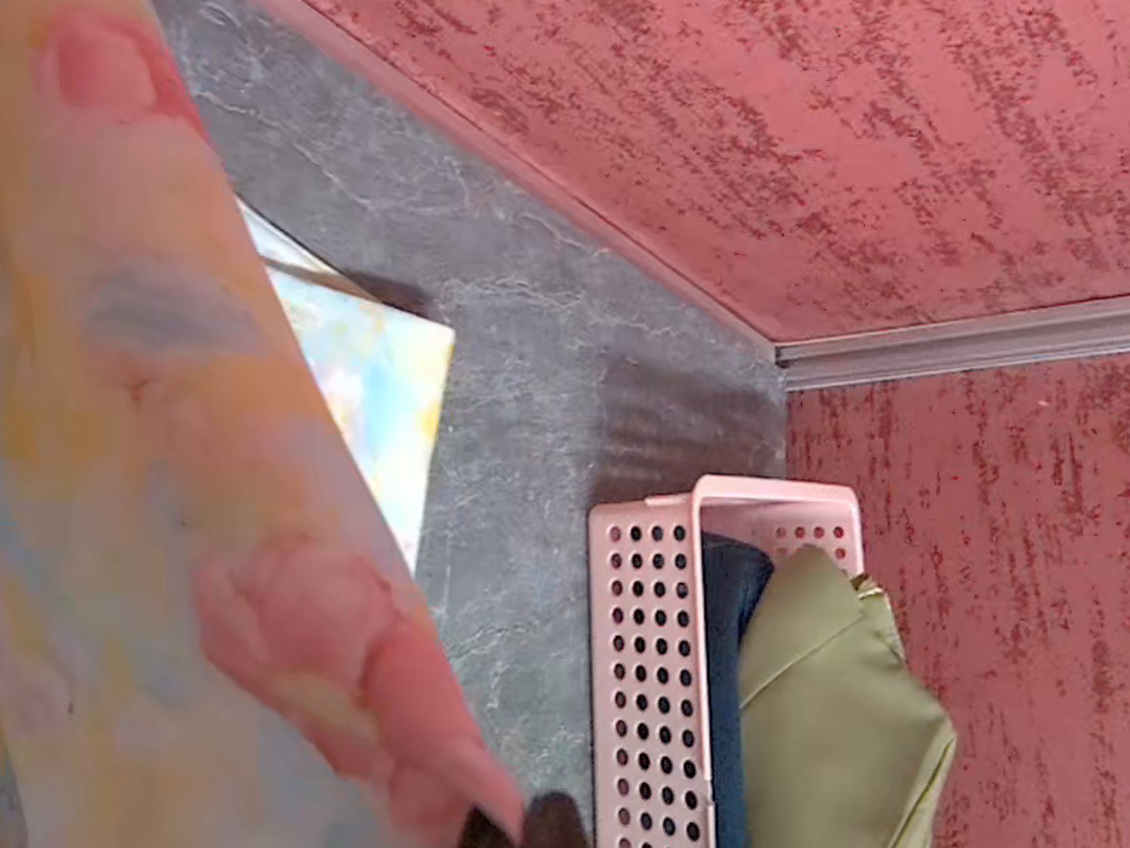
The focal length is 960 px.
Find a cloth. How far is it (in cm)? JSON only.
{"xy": [848, 740], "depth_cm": 54.4}
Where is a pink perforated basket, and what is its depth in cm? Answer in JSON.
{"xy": [781, 513], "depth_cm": 65.8}
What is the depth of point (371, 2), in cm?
49.4
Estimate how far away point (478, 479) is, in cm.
52.7
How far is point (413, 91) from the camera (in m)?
0.53
